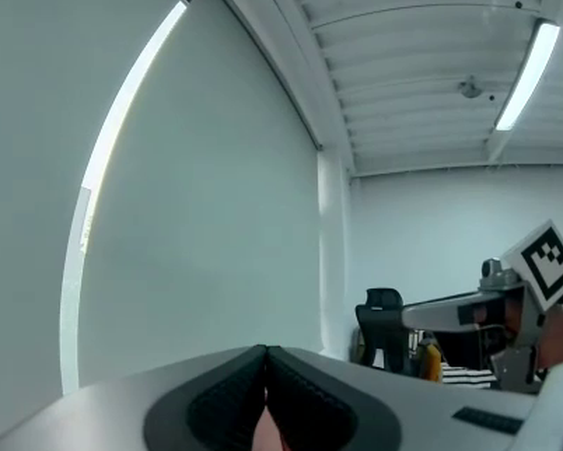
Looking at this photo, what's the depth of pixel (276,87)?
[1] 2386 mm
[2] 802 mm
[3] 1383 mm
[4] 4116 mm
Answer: 3
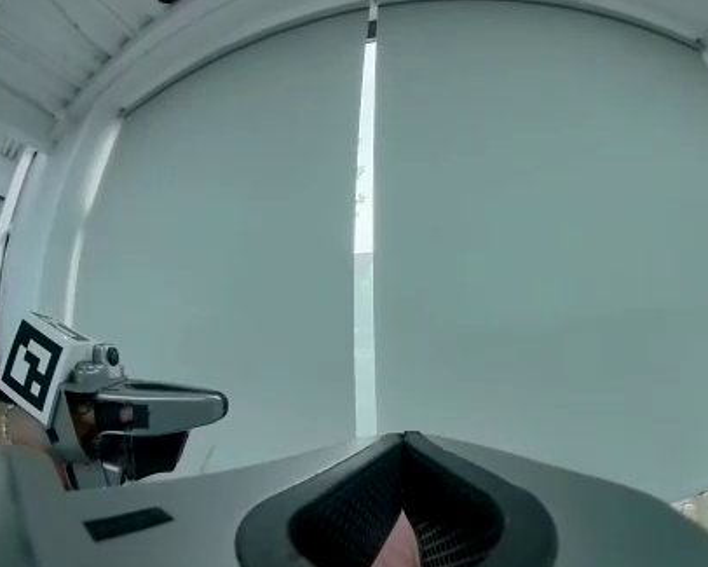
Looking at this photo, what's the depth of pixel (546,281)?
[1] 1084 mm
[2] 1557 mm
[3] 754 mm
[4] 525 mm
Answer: 4
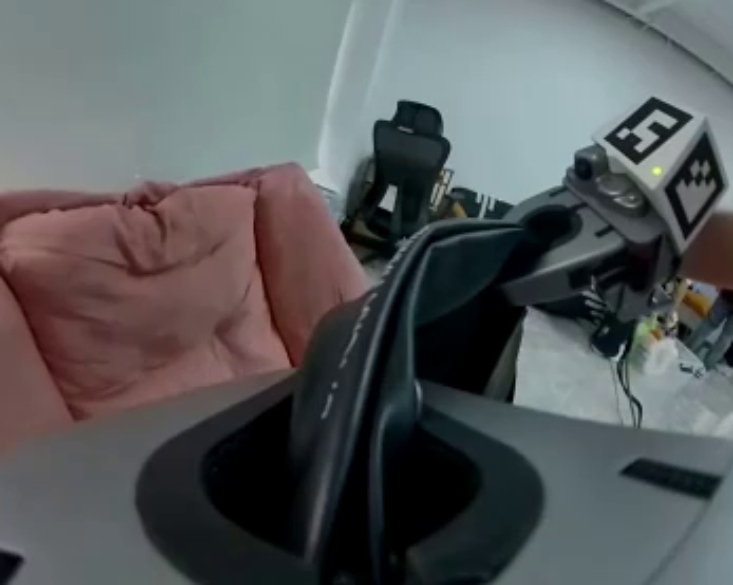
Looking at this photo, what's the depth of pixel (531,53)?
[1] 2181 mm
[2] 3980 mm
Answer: 1
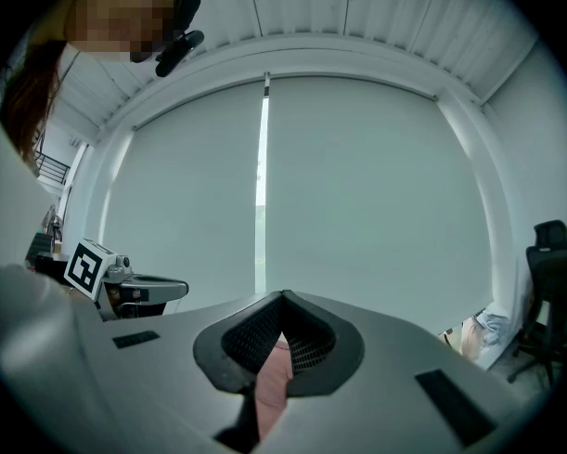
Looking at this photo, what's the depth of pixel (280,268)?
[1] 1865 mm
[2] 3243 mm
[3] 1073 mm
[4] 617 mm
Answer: 4
